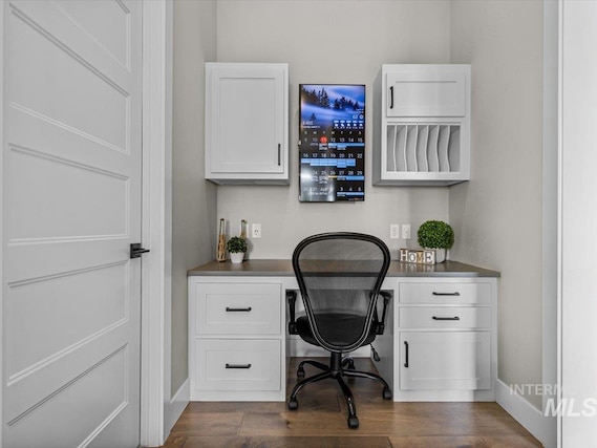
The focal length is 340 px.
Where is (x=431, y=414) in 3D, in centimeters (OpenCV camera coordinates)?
(74, 106, 191)

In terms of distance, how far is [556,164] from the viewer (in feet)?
5.04

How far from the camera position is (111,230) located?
1.39 metres

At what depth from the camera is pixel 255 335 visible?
2037 mm

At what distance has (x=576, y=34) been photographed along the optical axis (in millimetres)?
1502

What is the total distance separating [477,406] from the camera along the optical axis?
6.54 ft

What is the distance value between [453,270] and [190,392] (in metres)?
1.76

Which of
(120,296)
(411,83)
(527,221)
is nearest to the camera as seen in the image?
(120,296)

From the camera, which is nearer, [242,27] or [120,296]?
[120,296]

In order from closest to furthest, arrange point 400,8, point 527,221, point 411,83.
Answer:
point 527,221
point 411,83
point 400,8

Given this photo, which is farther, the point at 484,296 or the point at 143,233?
the point at 484,296

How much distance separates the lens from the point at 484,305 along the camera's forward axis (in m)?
2.04

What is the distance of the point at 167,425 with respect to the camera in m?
1.71

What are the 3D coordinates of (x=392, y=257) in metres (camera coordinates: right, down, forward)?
(0.76, 0.27, 2.75)

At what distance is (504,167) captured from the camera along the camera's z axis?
78.1 inches

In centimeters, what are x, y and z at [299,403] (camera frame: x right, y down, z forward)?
(1, 106, 204)

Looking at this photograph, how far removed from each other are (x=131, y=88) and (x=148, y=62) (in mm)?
200

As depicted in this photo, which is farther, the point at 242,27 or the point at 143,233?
the point at 242,27

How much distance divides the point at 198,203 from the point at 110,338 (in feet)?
3.56

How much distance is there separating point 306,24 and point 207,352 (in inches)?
99.6

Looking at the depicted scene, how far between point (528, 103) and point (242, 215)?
1.99 meters

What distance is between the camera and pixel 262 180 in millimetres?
2516

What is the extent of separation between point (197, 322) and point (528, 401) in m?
1.83
